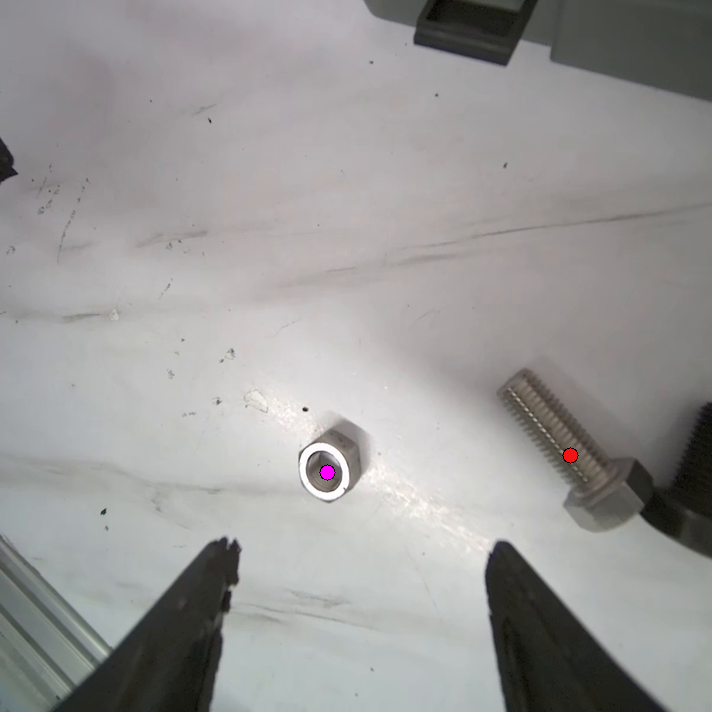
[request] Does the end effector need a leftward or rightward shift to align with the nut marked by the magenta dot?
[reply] left
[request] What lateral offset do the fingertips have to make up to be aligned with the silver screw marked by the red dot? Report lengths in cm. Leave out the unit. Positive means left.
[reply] -7.0
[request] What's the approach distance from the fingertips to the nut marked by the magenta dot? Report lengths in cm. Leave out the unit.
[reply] 6.7
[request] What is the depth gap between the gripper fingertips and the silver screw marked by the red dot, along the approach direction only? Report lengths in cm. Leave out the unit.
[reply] 3.6
